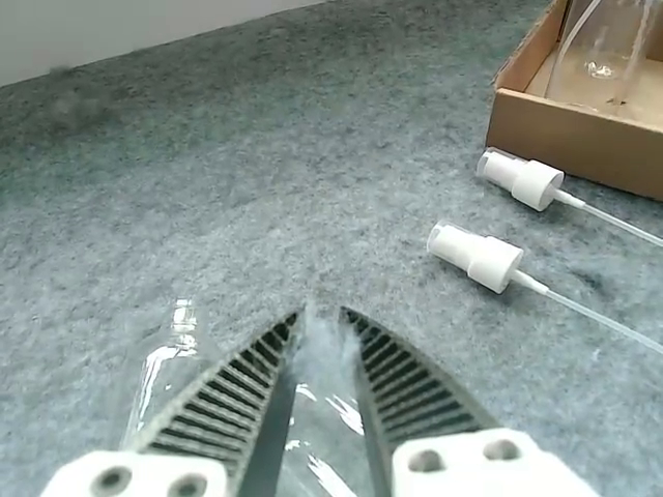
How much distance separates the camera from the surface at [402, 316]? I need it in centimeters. 22.7 centimeters.
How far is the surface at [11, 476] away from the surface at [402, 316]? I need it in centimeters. The distance is about 17.9 centimeters.
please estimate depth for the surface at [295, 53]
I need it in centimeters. Roughly 41.1 centimeters.
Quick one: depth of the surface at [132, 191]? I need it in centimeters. 30.4 centimeters, roughly.
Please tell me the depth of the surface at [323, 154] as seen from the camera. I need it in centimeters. It's roughly 31.5 centimeters from the lens.
